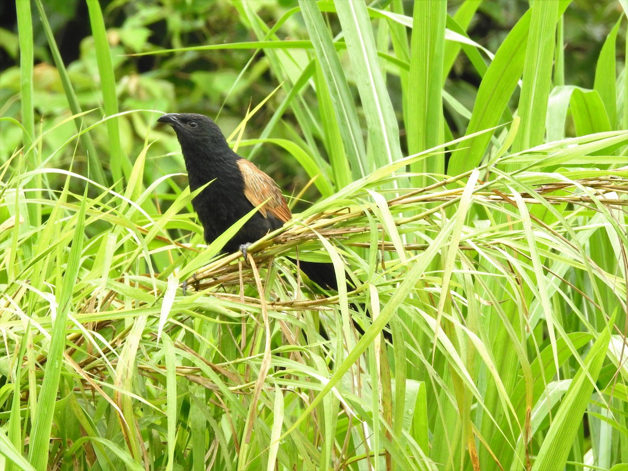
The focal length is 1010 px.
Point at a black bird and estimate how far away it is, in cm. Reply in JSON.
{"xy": [233, 191], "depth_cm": 98.0}
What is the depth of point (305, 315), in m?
0.712
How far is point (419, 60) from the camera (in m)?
0.880
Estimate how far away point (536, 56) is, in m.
0.812
